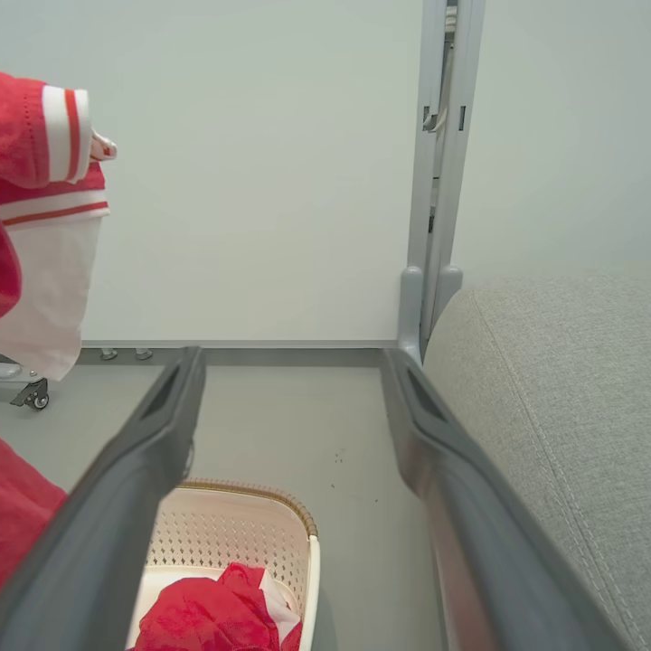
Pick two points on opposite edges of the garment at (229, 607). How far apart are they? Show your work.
True size ≈ 15.9 cm
Edges: (152, 607), (288, 607)
Size in pixels = 288 - 152 = 136 px
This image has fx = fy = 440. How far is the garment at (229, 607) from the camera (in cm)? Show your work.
Depth = focal length × true size / size in pixels = 440 × 15.9 / 136 = 51.4 cm
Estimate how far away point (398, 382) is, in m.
0.10
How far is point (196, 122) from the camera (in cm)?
73.2
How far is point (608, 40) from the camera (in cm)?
60.3
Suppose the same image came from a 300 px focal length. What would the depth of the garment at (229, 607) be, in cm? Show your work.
Depth = focal length × true size / size in pixels = 300 × 15.9 / 136 = 35.1 cm
